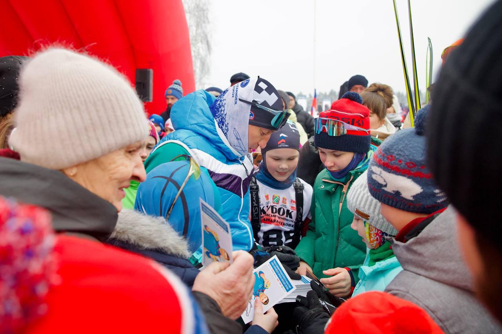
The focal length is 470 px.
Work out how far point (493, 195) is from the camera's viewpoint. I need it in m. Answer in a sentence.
The camera sees point (493, 195) at a depth of 0.61 metres.
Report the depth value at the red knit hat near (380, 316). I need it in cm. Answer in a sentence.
The z-distance from the camera to the red knit hat near (380, 316) is 89 centimetres.
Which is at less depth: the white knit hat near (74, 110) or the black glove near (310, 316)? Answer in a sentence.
Weighing the white knit hat near (74, 110) against the black glove near (310, 316) for camera distance, the nearer is the white knit hat.
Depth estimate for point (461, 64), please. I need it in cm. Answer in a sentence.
The camera sees point (461, 64) at a depth of 63 centimetres.
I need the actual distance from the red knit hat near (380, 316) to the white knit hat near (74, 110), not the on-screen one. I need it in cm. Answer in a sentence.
The white knit hat near (74, 110) lies at a distance from the red knit hat near (380, 316) of about 68 centimetres.
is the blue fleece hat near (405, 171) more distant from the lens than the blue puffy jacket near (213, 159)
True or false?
False.
